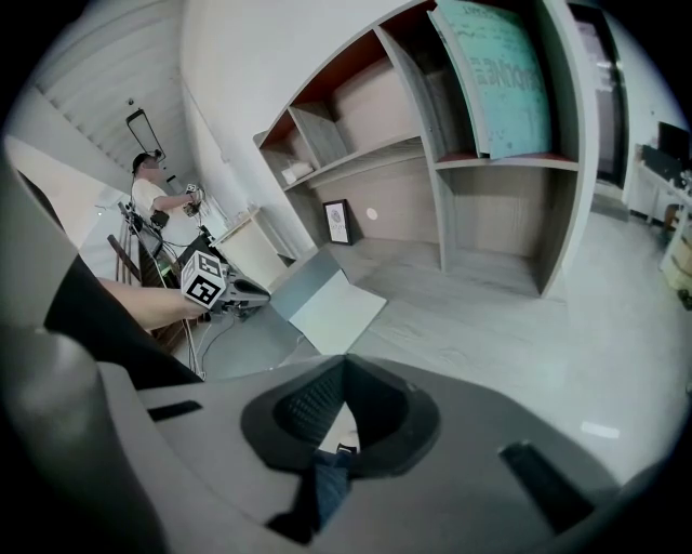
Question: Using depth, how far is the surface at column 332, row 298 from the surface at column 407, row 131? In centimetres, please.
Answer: 51.7

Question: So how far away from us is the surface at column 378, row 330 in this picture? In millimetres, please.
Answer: 369

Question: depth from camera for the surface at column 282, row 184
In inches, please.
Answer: 25.1

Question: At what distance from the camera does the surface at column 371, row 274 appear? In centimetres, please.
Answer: 52.9

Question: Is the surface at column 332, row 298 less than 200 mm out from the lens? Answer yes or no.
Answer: No

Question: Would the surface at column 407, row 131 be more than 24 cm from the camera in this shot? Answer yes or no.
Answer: Yes

